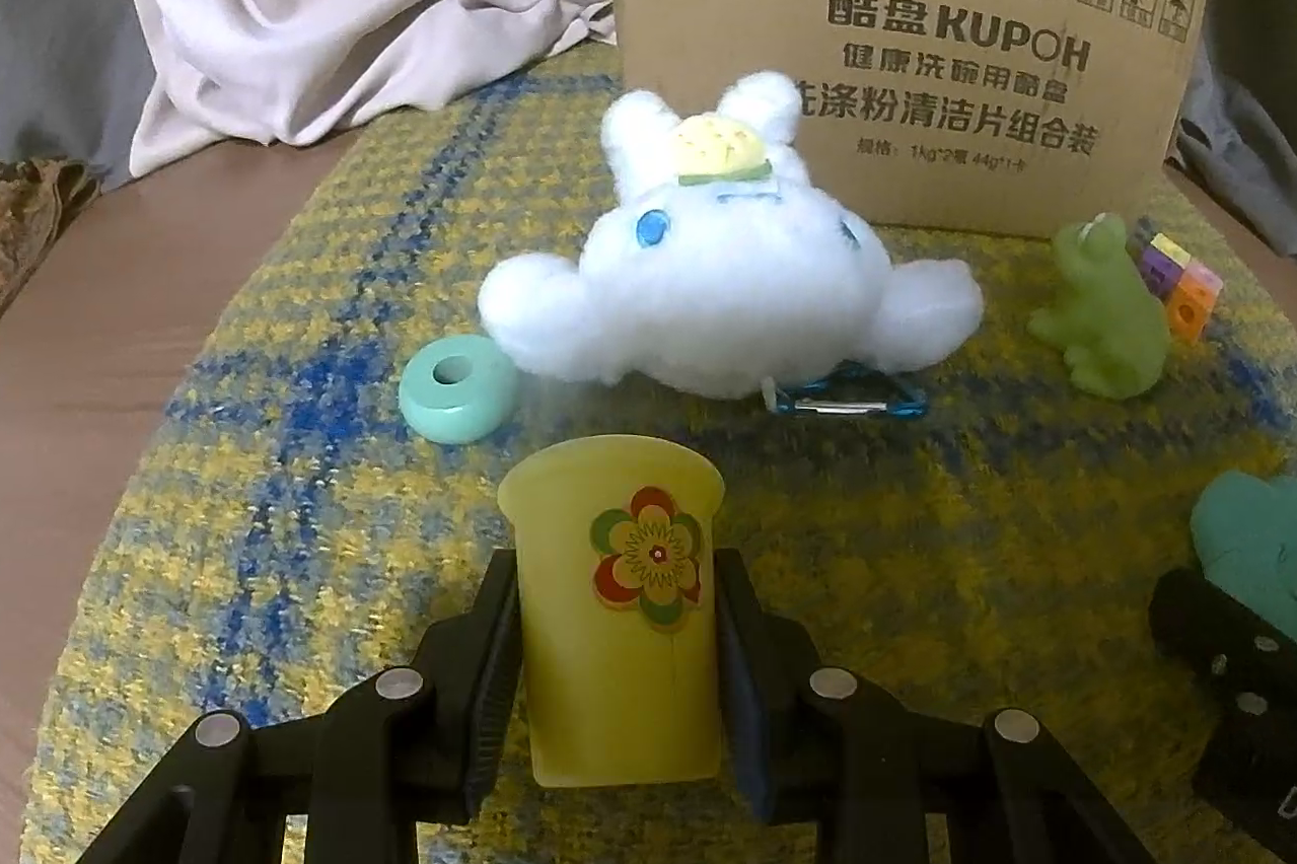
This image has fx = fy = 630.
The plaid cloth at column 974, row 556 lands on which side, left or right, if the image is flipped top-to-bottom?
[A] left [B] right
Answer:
[B]
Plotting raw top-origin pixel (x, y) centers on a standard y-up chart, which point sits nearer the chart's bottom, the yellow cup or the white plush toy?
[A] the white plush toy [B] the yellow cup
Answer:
[A]
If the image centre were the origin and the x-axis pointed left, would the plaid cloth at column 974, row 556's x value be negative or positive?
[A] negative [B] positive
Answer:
[A]
